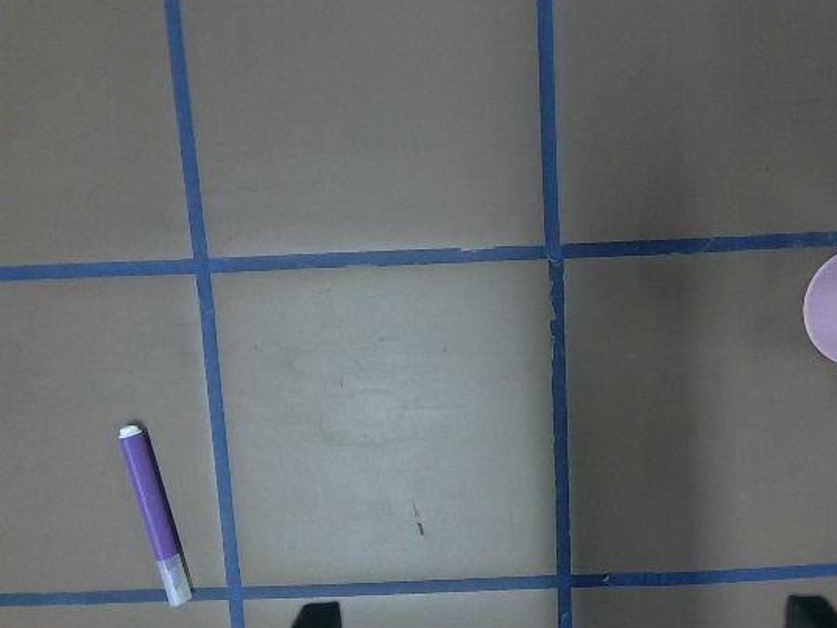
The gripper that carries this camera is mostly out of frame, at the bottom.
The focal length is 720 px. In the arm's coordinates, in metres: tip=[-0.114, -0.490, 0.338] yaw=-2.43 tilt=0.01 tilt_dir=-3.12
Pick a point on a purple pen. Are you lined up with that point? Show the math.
Purple pen: pixel (133, 441)
Where the gripper would land: (522, 379)
Gap right in the picture ≈ -0.270 m
Gap up in the picture ≈ -0.036 m
Picture right, in the arm's axes = (cos(yaw), sin(yaw)) = (cos(-2.43), sin(-2.43)) = (-0.757, -0.653)
Picture up, in the arm's axes = (-sin(yaw), cos(yaw)) = (0.653, -0.757)
Move = gap right * picture right + gap up * picture up = -0.270 * (-0.757, -0.653) + (-0.036) * (0.653, -0.757) = (0.181, 0.204) m
Target = tip + move = (-0.114, -0.490) + (0.181, 0.204) = (0.067, -0.286) m
Length of the move = sqrt(0.181^2 + 0.204^2) = 0.273 m
Lined up (within 0.02 m)? 0.273 >= 0.02, so no
